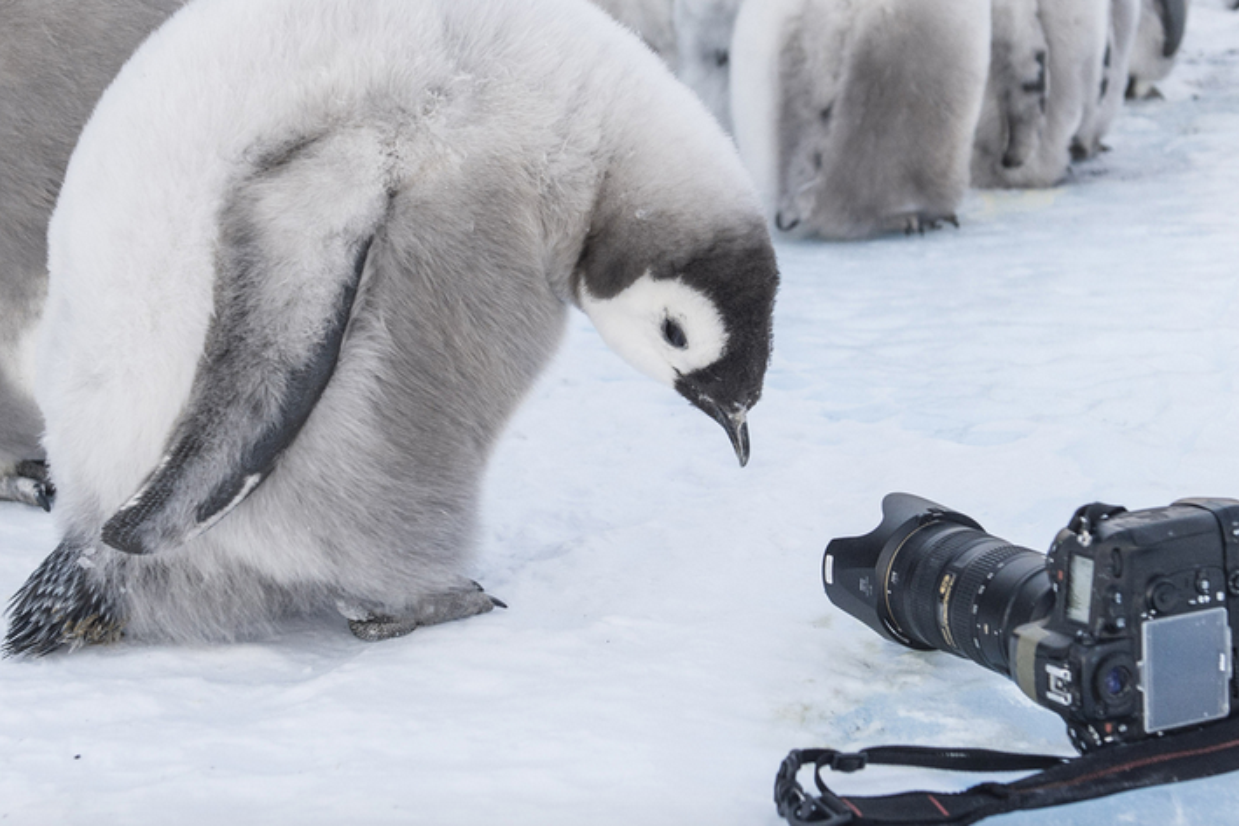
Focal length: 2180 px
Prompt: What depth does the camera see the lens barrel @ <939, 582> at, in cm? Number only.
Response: 142.2

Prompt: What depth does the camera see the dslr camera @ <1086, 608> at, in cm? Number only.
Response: 128.0

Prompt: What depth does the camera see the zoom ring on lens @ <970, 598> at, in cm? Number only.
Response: 139.3

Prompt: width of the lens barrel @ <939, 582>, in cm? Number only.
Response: 9.1

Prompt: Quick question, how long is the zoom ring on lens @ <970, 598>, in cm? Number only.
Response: 7.6

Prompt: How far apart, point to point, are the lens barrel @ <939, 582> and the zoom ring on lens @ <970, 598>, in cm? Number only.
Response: 3.5

